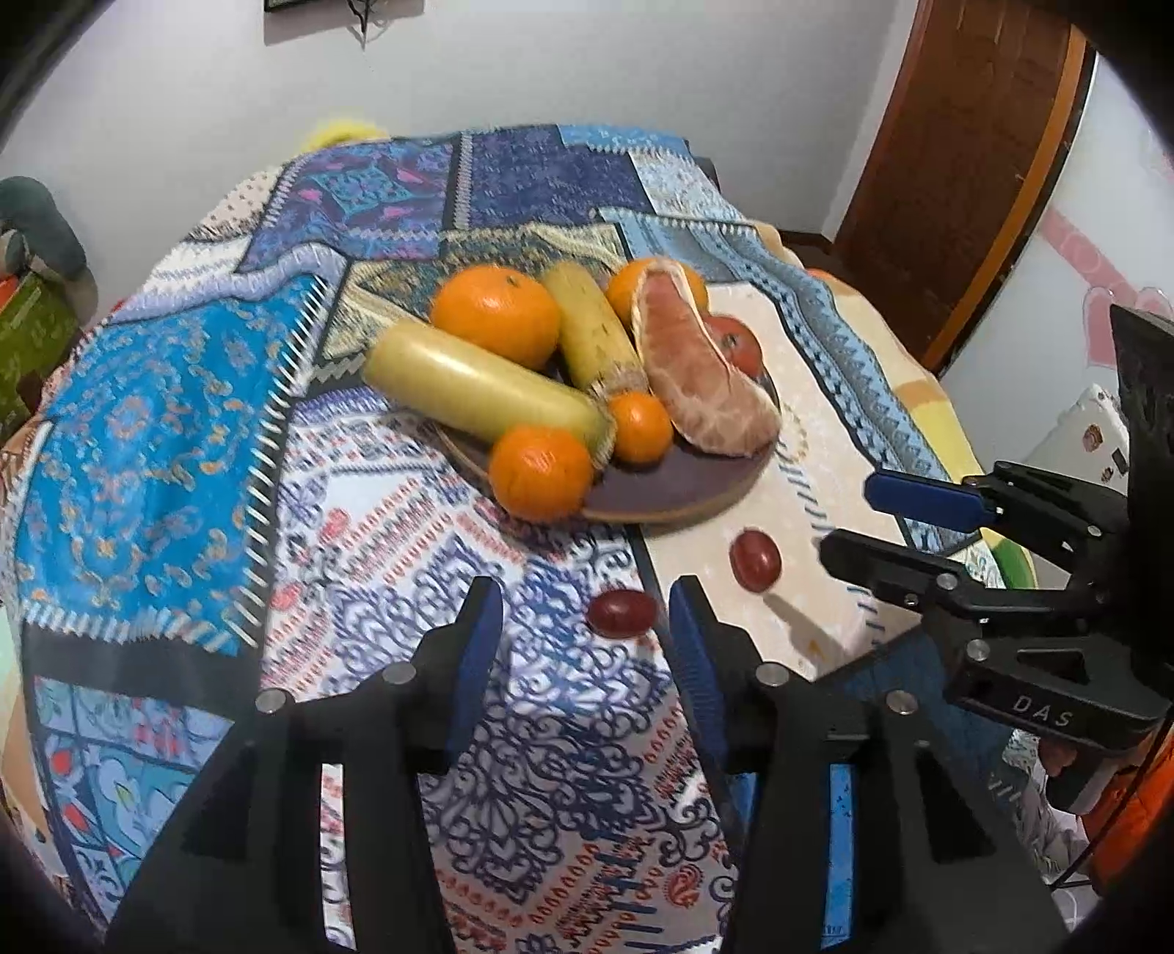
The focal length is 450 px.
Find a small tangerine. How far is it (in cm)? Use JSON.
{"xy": [641, 426], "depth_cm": 19.8}
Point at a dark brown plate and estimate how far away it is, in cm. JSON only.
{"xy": [682, 500], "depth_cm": 19.2}
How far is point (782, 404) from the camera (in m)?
0.27
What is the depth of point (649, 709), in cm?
14.9
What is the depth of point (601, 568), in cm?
18.7
